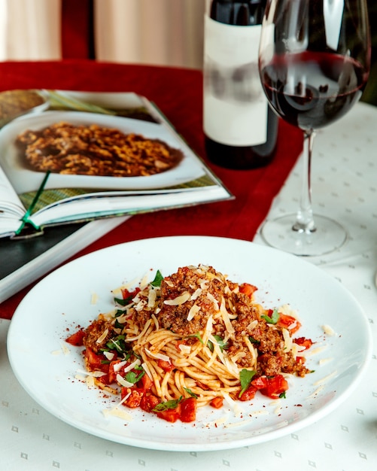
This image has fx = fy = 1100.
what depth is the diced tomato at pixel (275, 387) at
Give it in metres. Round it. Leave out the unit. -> 0.81
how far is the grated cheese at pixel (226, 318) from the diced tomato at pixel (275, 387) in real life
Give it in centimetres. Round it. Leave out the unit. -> 7
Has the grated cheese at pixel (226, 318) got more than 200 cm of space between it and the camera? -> No.
